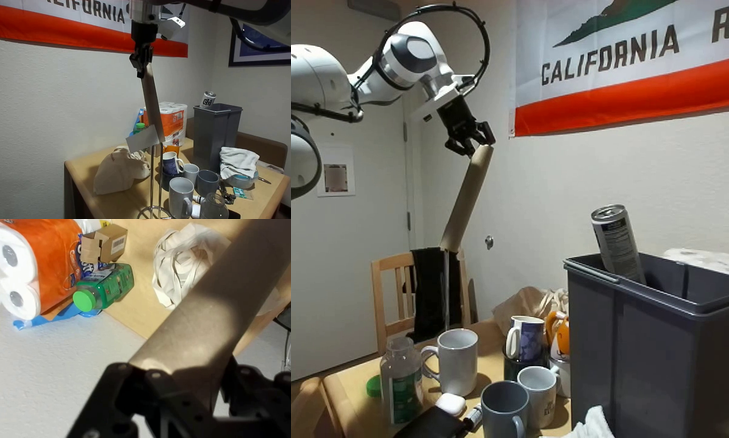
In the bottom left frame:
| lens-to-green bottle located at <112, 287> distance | 71.0 centimeters |
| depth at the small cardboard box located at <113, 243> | 69.7 centimeters |
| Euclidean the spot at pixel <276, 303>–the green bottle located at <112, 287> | 42.5 centimeters |
